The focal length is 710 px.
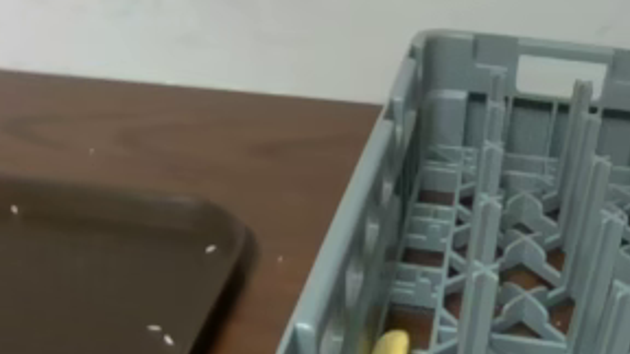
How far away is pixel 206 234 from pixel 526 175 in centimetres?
21.2

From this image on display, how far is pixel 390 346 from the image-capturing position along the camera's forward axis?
30.6 cm

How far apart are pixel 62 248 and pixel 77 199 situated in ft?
0.150

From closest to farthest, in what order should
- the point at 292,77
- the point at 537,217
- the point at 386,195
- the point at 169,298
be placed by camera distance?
the point at 386,195, the point at 169,298, the point at 537,217, the point at 292,77

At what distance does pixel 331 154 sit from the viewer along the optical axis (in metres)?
0.536

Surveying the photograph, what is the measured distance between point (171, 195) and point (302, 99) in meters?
0.200

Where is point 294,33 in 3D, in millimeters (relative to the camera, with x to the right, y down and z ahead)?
(-15, -118, 603)

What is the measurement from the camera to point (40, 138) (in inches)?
21.72

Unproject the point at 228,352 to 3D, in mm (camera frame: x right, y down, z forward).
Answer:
(-41, 86, 350)

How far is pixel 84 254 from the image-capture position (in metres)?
0.422

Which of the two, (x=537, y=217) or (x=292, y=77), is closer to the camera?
(x=537, y=217)

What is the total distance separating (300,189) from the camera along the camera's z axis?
49.2cm

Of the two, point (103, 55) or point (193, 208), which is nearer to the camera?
point (193, 208)

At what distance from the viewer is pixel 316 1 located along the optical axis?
0.587 meters

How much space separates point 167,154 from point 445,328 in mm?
271

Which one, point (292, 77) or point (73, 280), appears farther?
point (292, 77)

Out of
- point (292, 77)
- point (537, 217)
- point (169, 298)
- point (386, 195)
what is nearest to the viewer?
point (386, 195)

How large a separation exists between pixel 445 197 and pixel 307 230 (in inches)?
3.77

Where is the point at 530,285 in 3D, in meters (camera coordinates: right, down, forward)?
(0.120, 0.060, 0.380)

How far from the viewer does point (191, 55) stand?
63.1 cm

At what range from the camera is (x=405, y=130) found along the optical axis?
393mm

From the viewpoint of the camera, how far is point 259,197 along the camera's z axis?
0.480m

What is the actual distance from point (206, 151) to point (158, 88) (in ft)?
0.425
